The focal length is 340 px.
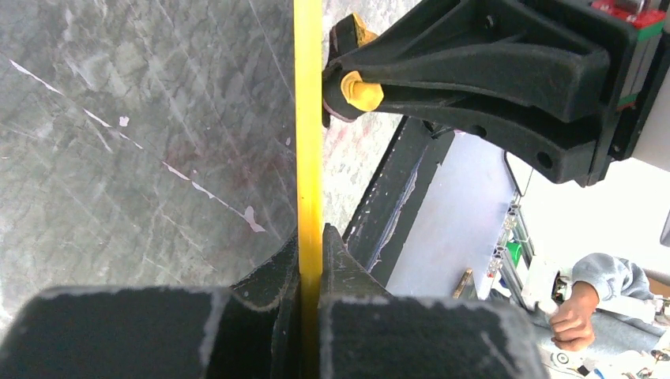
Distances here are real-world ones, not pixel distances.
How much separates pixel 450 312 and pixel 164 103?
10.49 inches

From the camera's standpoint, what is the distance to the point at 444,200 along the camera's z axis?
58.9cm

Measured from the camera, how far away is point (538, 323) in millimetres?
1001

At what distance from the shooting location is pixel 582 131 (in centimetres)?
12.5

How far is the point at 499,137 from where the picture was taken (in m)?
0.151

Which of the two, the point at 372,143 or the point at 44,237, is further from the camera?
the point at 372,143

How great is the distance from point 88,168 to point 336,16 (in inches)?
10.64

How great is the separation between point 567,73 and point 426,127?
1.357 feet

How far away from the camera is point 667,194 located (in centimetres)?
114.8

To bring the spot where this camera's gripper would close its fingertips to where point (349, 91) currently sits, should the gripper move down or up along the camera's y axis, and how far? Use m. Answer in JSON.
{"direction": "up", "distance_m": 0.066}

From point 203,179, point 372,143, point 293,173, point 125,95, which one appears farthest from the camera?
point 372,143

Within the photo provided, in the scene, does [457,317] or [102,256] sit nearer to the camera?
[457,317]

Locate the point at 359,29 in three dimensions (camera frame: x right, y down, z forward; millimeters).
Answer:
(15, -93, 195)

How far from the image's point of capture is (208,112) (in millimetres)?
274

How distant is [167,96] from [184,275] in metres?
0.141

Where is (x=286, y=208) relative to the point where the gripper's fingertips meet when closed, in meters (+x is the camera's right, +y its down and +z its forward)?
(-0.042, 0.000, 0.196)

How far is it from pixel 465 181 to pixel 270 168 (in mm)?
441

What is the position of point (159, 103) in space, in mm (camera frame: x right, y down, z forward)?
(-127, -64, 246)

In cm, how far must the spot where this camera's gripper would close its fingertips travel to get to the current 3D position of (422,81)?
8.2

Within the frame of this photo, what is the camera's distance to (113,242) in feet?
0.781

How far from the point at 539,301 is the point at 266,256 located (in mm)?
1005

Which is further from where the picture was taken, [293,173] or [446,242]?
[446,242]

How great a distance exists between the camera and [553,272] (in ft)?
3.355

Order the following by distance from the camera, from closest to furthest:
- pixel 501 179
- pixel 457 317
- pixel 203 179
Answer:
1. pixel 457 317
2. pixel 203 179
3. pixel 501 179

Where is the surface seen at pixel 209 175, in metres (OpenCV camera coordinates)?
(-0.103, -0.013, 0.282)

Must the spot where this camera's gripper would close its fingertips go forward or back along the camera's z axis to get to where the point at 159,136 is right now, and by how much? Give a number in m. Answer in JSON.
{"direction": "forward", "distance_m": 0.100}

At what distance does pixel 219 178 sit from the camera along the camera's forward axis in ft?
0.947
